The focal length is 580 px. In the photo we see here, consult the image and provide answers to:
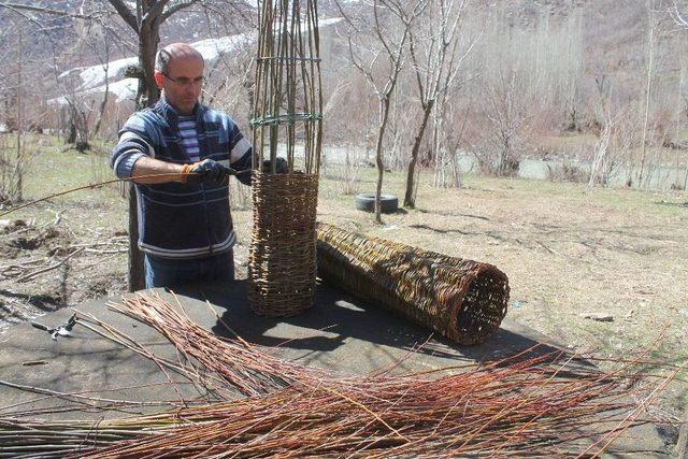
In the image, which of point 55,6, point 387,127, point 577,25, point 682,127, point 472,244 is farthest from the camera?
point 577,25

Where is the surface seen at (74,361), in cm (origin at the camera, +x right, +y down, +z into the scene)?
(-78, 38, 167)

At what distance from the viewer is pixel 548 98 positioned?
18.5 m

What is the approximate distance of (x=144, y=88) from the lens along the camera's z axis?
134 inches

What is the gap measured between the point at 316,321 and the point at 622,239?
5.09 metres

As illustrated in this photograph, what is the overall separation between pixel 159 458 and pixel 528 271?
410cm

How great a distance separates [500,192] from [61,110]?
12.6 metres

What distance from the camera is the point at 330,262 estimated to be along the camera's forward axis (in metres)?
2.35

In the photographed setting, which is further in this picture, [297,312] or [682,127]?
[682,127]

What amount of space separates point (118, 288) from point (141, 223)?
2.13 meters

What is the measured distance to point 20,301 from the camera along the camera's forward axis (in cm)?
390

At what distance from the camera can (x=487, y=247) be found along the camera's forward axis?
5648 mm

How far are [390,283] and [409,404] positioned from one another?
2.21 ft

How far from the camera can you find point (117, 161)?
1.94 m

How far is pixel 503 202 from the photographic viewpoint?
8.51m

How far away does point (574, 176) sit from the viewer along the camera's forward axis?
40.0ft

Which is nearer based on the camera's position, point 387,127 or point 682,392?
point 682,392

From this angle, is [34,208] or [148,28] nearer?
[148,28]

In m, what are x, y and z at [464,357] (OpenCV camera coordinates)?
(0.37, 0.39, 1.77)

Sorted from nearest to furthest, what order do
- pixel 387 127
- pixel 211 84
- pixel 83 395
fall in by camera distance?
1. pixel 83 395
2. pixel 211 84
3. pixel 387 127

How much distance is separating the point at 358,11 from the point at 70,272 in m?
5.39

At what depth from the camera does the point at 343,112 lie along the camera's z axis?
46.2 ft

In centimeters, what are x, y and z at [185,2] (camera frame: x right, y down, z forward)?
(-93, -132, 339)
